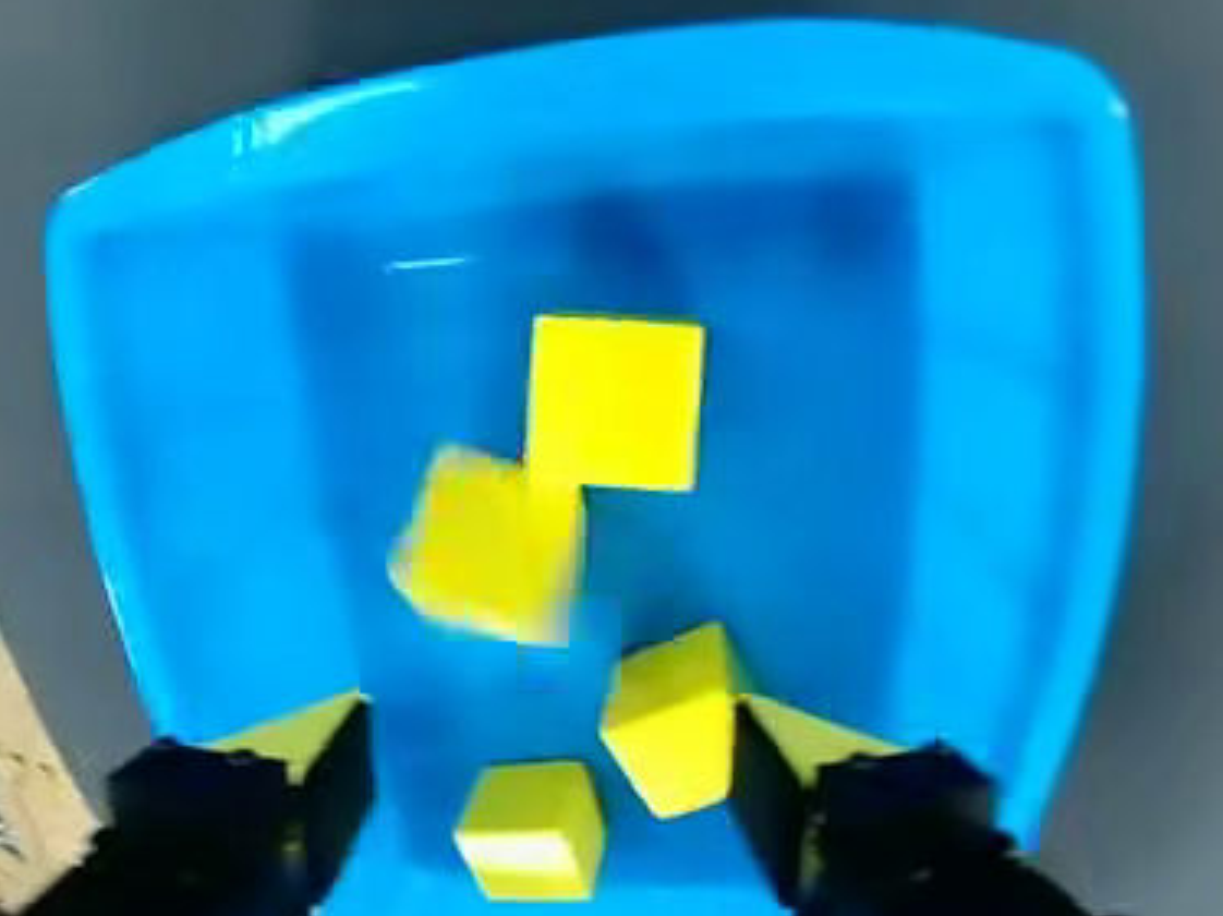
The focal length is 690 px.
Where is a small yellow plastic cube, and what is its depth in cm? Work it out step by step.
Position in the image: (492, 547)
Edge pixels: (411, 523), (578, 571)
Apparent size = sqrt((578 - 411)**2 + (571 - 523)**2) = 174 px
True size ~ 3.3 cm
Distance = focal length * true size / apparent size = 690 * 3.3 / 174 = 13.1 cm
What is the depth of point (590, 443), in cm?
12.4
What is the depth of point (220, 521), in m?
0.132
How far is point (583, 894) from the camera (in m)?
0.157
